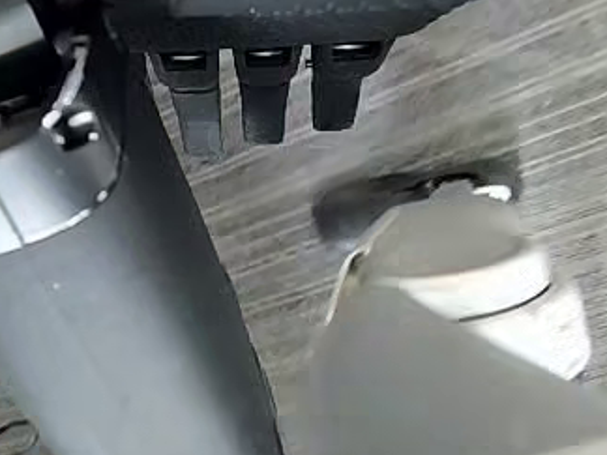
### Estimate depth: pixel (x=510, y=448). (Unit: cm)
Approximately 15.7cm

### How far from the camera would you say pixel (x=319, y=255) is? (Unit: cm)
Approximately 61.6cm

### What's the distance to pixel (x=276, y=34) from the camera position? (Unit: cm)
Approximately 7.3cm

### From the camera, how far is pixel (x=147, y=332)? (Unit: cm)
Approximately 6.5cm

